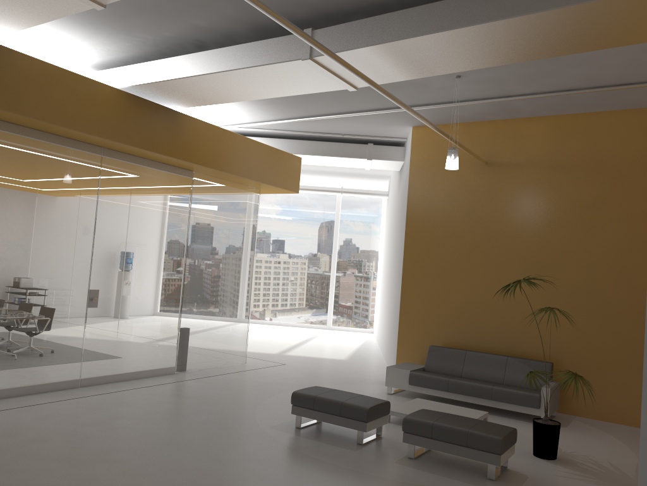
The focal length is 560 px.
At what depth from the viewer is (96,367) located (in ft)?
25.6

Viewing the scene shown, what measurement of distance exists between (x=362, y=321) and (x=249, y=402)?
10.6 m

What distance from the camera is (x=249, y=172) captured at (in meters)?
9.62

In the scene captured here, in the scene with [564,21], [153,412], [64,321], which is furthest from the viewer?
[64,321]

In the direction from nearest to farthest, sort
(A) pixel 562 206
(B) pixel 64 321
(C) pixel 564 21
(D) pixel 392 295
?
(C) pixel 564 21
(B) pixel 64 321
(A) pixel 562 206
(D) pixel 392 295

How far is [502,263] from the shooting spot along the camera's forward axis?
8917mm

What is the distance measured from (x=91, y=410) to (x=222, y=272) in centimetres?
374

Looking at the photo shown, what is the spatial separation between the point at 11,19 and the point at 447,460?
6.29m

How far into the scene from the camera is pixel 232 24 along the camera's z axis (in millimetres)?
6333

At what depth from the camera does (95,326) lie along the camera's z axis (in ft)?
25.4

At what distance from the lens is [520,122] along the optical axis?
8955 mm

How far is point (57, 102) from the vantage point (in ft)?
21.8

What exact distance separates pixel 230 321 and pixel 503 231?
4948 millimetres

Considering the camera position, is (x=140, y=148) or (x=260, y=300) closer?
(x=140, y=148)

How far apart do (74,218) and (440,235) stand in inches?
224

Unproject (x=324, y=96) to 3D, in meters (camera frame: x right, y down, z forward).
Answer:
(0.01, -2.26, 8.65)

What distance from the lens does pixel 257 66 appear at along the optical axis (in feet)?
20.4

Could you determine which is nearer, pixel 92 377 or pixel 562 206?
pixel 92 377

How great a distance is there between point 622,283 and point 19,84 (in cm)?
819

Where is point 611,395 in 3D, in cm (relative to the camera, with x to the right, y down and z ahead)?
(409, 216, 794)

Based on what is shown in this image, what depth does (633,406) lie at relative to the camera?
7.79 m

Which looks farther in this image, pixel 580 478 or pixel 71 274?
pixel 71 274

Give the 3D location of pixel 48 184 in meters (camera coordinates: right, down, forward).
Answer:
(-3.49, -0.74, 7.12)
